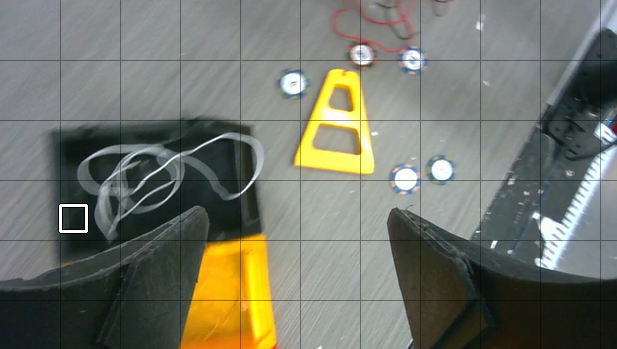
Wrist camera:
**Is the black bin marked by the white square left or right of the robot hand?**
left

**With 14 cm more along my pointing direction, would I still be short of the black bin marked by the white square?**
no

